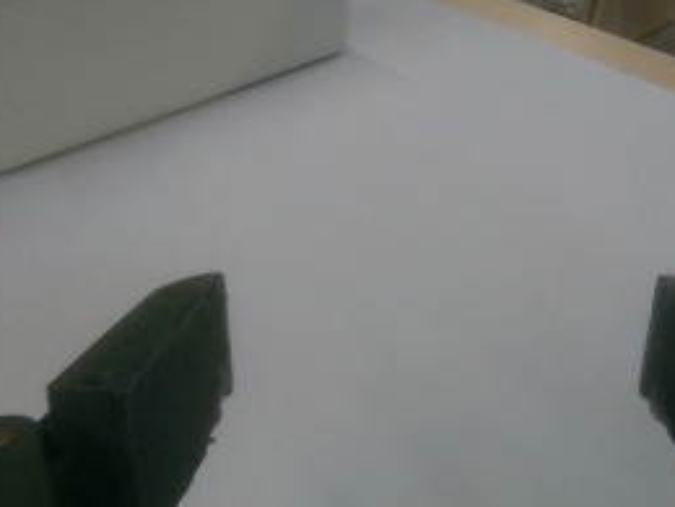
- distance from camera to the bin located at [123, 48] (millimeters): 336
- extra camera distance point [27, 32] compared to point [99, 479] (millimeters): 239
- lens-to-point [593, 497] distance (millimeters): 182
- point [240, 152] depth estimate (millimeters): 346
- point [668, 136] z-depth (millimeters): 330
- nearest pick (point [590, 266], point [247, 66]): point [590, 266]
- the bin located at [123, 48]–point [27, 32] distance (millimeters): 48
